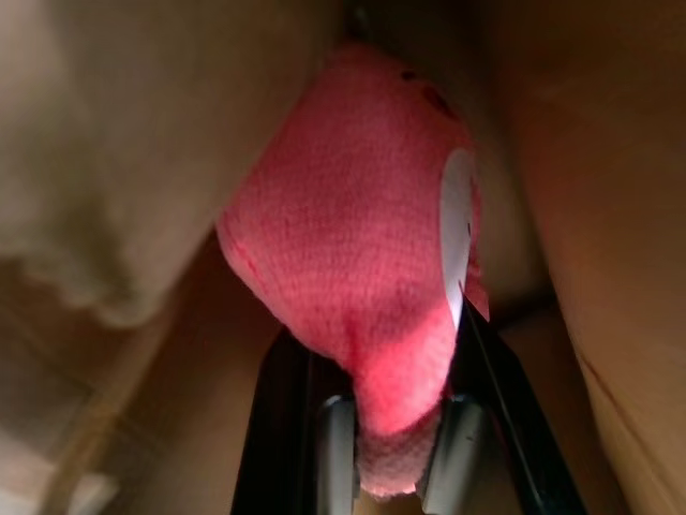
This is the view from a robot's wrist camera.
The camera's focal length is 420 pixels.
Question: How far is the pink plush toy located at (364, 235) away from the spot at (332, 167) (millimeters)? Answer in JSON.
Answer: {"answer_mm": 11}

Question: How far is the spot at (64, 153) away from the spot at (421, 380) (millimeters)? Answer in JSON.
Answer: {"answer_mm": 68}

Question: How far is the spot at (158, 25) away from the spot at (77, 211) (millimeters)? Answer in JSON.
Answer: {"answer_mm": 35}

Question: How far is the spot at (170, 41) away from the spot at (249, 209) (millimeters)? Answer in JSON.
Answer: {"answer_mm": 35}

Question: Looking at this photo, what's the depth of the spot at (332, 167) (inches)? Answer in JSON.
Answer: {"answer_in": 2.5}

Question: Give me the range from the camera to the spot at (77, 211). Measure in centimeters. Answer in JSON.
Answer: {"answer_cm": 7.5}

